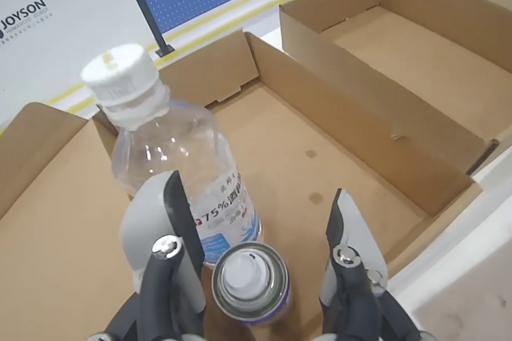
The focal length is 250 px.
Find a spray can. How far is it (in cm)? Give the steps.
Location: (250, 289)
Endpoints: (211, 286), (290, 281)
Size in pixels = sqrt((290 - 211)**2 + (286 - 281)**2) = 79 px
Actual size ~ 4.3 cm
Distance from the camera = focal length * actual size / size in pixels = 250 * 4.3 / 79 = 13.6 cm
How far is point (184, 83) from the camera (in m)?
0.31
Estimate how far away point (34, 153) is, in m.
0.27
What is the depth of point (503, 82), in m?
0.30
